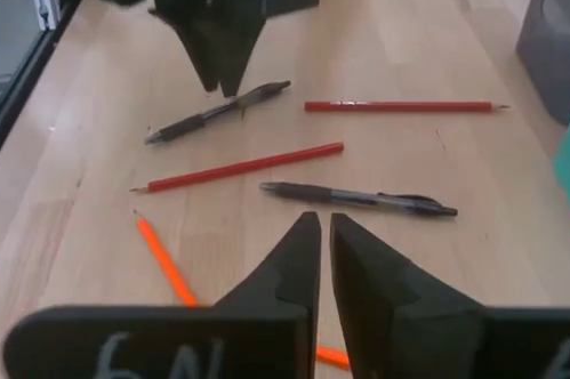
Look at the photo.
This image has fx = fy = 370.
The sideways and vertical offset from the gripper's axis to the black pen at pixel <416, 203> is 7.8 centimeters to the right and 6.0 centimeters down.
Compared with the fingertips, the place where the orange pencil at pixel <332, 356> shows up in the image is lower.
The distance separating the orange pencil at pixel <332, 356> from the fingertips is 14.0 centimeters.
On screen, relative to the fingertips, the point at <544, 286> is lower.
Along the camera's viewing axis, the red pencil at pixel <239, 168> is 30.2 centimeters out.
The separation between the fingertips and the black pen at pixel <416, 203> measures 17.5 centimeters.
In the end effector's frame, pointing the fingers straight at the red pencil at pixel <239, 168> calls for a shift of 5.4 centimeters to the left and 4.8 centimeters down.
